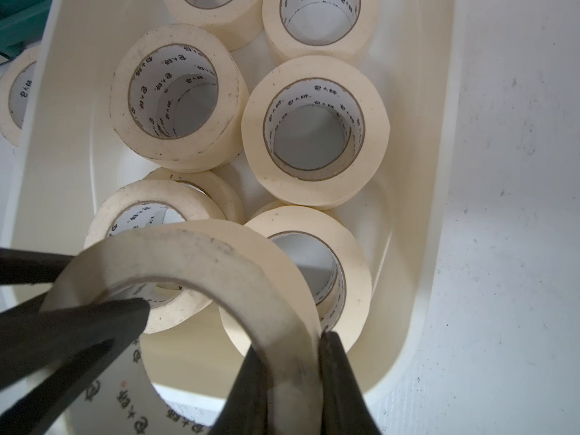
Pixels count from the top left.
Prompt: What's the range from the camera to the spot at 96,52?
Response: Around 24.4 cm

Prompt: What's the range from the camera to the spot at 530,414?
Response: Around 23.6 cm

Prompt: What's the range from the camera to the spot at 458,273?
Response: Around 25.0 cm

